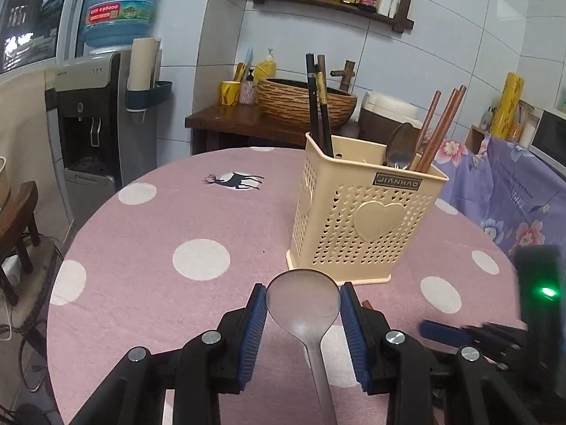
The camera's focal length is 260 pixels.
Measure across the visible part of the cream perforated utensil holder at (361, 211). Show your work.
True size ≈ 16.6 cm
Edge pixels: (356, 283), (379, 143)
Apparent size = √((379 − 356)² + (283 − 143)²) = 142 px
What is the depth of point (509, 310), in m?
0.30
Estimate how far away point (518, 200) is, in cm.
72.7
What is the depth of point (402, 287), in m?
0.31
